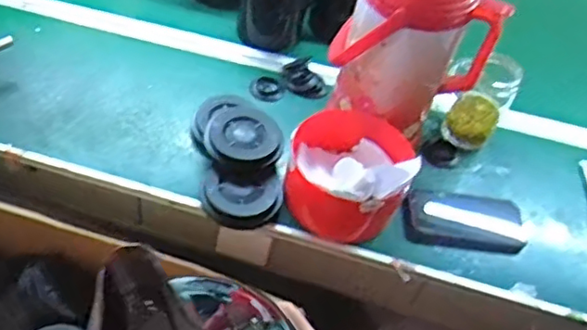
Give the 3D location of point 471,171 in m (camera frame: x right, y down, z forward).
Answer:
(0.289, 0.006, 1.047)

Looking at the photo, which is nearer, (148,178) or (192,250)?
(148,178)

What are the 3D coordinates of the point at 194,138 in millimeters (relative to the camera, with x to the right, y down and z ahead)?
(-164, -44, 966)

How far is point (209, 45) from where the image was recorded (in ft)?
3.790

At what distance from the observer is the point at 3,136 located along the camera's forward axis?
0.946 metres

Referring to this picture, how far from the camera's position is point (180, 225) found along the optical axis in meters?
1.027

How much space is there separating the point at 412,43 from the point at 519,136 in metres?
0.358

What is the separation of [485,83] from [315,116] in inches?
10.83

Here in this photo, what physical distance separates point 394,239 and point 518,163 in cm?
28.2

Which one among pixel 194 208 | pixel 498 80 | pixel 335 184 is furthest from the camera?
pixel 498 80

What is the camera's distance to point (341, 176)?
824 millimetres

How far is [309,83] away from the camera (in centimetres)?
109.6

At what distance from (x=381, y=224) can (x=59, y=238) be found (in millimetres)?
488

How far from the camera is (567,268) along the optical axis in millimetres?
953

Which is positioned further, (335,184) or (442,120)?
(442,120)

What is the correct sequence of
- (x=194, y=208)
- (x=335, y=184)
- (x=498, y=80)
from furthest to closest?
(x=498, y=80)
(x=194, y=208)
(x=335, y=184)

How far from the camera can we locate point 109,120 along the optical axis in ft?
3.216

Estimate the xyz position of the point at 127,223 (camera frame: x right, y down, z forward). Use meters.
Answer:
(-0.285, 0.100, 1.008)

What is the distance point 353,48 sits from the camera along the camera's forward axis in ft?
2.941

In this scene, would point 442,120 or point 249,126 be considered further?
point 442,120

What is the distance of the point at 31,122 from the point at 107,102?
0.132m

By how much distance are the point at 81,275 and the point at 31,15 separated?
1.852 ft

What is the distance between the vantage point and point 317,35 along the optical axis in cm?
120.5
